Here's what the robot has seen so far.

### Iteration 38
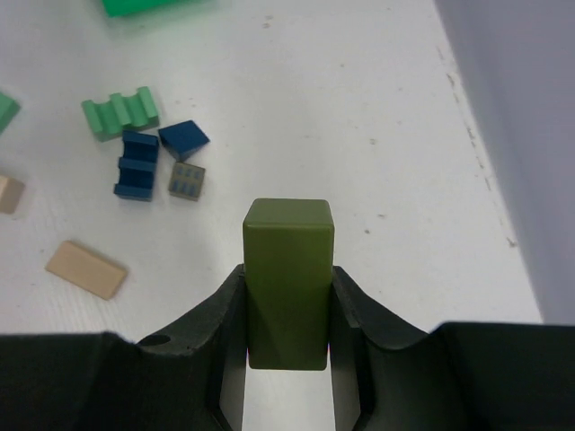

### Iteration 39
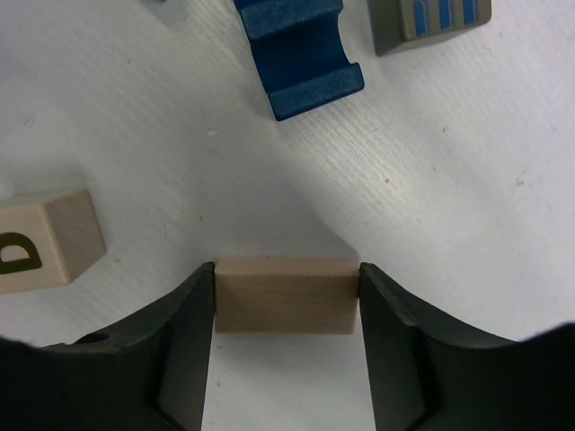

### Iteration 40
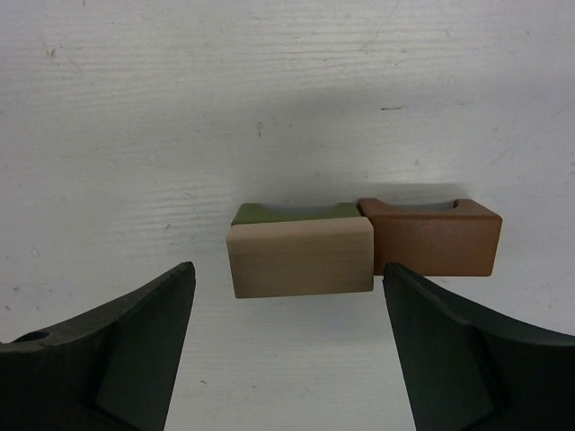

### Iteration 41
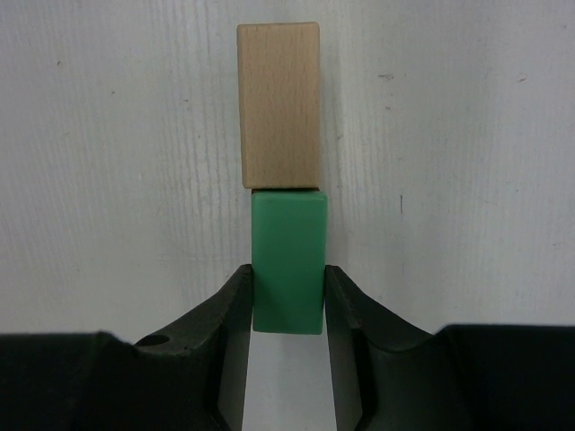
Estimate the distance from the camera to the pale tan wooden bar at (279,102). 128mm.
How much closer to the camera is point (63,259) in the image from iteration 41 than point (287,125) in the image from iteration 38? 203mm.
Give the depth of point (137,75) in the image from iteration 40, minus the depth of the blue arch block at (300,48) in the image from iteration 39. 46mm.
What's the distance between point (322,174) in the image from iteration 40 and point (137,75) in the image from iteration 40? 96mm.
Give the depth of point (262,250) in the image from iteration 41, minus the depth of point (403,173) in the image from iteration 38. -286mm.
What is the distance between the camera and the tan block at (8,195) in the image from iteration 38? 294mm.
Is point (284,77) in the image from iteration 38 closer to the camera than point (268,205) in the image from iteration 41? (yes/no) No.
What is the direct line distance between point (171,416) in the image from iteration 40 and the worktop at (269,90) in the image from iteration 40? 211mm.
